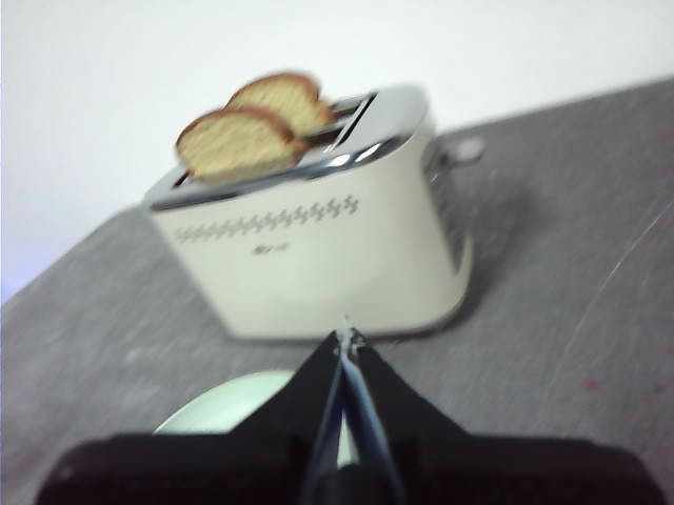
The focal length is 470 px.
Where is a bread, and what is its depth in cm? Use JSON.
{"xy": [289, 95], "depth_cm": 40.4}
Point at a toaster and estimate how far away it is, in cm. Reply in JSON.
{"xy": [354, 231], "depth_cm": 34.2}
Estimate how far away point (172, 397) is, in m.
0.464
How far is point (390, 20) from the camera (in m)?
0.695
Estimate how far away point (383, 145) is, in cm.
31.4
